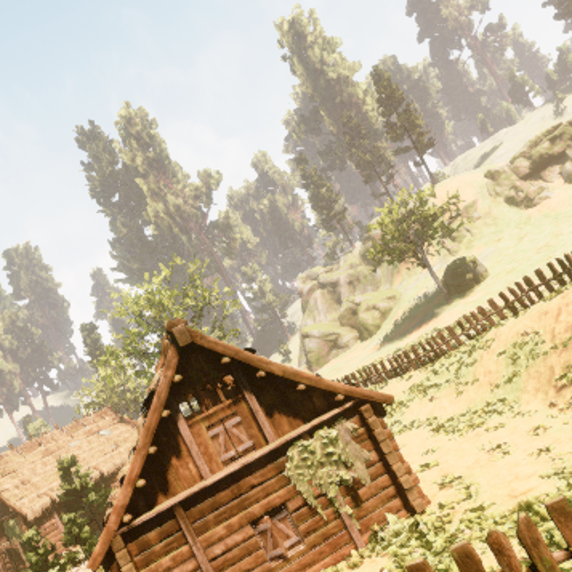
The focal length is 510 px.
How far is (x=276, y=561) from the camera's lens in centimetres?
1326

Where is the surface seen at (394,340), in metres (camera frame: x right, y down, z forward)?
(9.18, 4.92, 44.78)

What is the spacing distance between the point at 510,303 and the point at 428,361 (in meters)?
5.57

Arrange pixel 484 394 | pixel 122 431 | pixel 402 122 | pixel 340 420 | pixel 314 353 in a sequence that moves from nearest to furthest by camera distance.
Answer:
pixel 340 420, pixel 484 394, pixel 122 431, pixel 314 353, pixel 402 122

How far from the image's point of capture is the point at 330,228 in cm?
7899

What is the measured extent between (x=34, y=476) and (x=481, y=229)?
155 ft

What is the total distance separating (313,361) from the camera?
60216 mm

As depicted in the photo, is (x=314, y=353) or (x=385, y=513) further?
(x=314, y=353)

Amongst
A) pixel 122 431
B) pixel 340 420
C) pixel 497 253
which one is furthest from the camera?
pixel 497 253

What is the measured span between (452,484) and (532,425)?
12.6 feet

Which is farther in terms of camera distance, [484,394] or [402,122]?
[402,122]

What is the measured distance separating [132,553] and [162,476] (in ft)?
6.72

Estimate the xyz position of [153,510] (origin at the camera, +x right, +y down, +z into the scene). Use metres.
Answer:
(-3.53, 5.95, 12.77)

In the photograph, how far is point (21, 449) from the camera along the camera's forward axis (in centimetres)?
3521

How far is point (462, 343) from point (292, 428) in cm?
1507

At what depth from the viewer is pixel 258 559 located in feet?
42.9

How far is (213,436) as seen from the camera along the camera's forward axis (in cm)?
1402

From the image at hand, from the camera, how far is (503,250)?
49643 mm

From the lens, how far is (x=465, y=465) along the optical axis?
53.8 feet

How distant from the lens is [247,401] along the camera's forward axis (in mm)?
14418

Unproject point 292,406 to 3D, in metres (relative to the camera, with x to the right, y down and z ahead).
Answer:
(0.14, 3.57, 14.77)

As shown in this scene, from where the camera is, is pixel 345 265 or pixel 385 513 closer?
pixel 385 513

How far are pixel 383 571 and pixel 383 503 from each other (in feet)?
8.98
